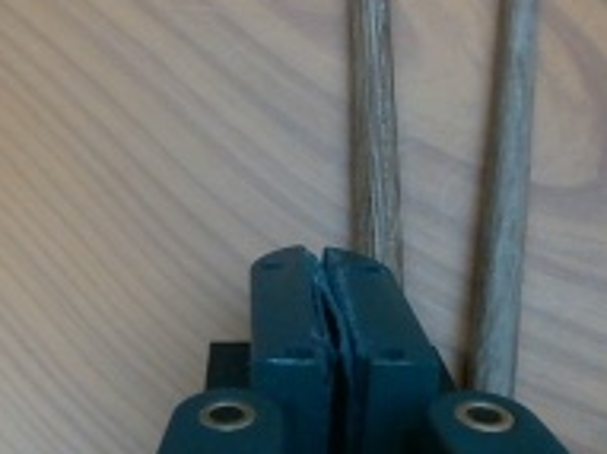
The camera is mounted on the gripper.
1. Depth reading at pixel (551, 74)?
about 13.3 cm
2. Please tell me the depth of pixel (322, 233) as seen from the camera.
about 12.0 cm
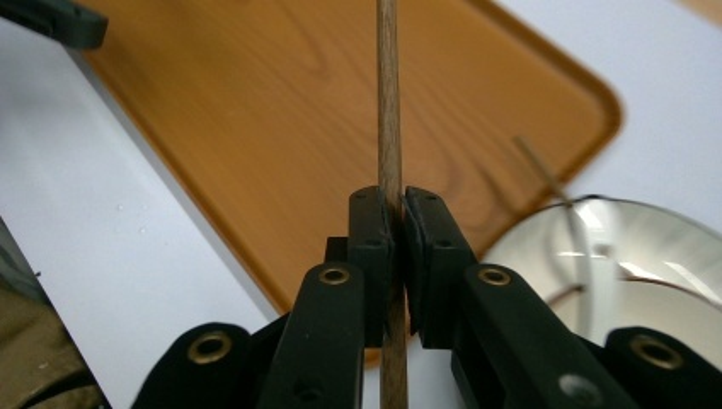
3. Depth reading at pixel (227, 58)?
about 26.8 cm
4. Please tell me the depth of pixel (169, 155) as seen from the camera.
about 23.6 cm
